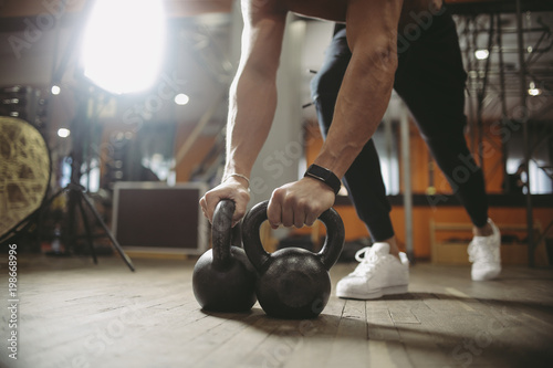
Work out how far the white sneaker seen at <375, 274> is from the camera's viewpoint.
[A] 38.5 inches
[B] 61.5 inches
B
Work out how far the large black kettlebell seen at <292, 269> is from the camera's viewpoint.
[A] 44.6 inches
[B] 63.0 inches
A
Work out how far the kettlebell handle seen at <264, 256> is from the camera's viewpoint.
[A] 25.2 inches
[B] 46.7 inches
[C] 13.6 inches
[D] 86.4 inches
B
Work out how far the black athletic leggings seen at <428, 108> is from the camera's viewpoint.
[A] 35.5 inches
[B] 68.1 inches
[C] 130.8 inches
B
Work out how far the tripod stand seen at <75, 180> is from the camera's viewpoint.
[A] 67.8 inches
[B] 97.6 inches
B
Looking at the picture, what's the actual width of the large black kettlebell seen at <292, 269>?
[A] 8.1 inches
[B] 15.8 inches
A
